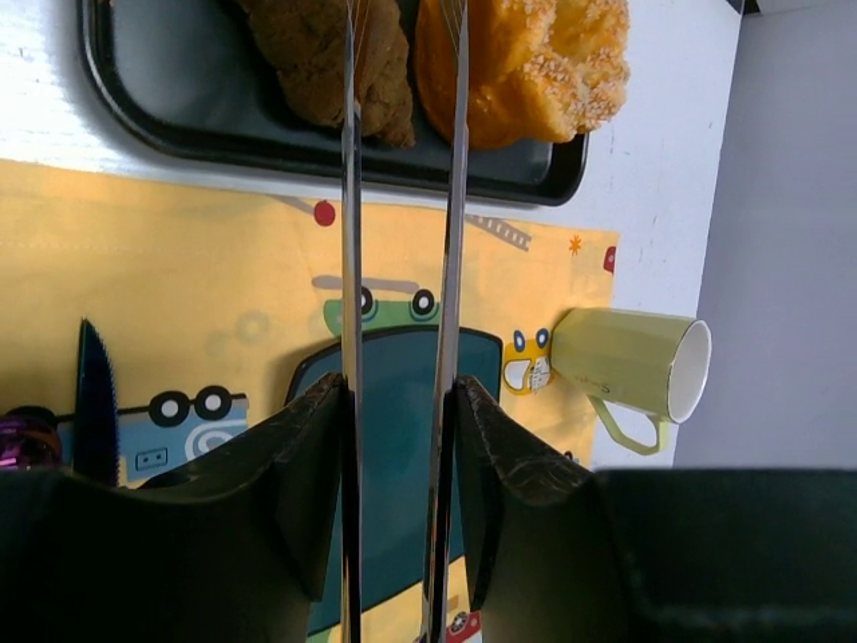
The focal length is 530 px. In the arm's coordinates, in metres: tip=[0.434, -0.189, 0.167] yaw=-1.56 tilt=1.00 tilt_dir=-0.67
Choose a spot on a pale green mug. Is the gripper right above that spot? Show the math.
Pale green mug: pixel (644, 362)
Where the gripper would land: (194, 323)
Error right in the image ≈ 0.294 m
Error up in the image ≈ -0.052 m
Image right, in the arm's axes = (cos(yaw), sin(yaw)) = (cos(-1.56), sin(-1.56)) = (0.011, -1.000)
Image up, in the arm's axes = (-sin(yaw), cos(yaw)) = (1.000, 0.011)
Move = error right · image right + error up · image up = 0.294 · (0.011, -1.000) + (-0.052) · (1.000, 0.011) = (-0.049, -0.295) m
Target = tip + move = (0.434, -0.189) + (-0.049, -0.295) = (0.385, -0.484) m
Length of the move = √((-0.049)² + (-0.295)²) = 0.299 m
Lined up (within 0.02 m)? 0.299 ≥ 0.02, so no
